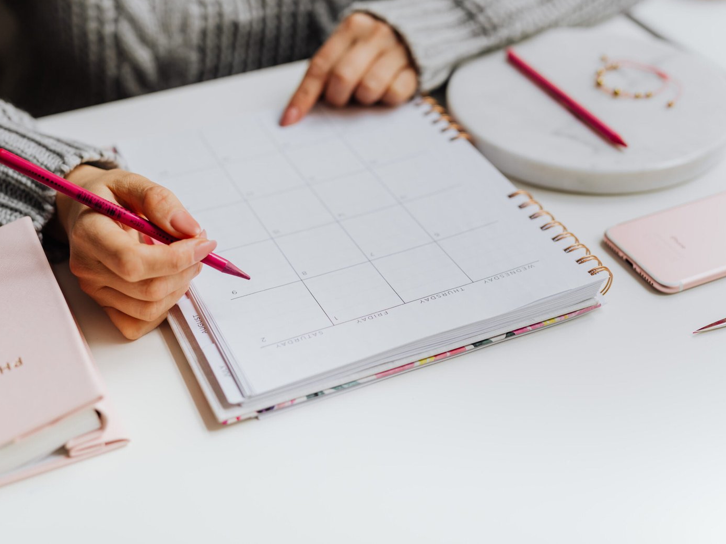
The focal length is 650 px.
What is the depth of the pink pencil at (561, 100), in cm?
66.7
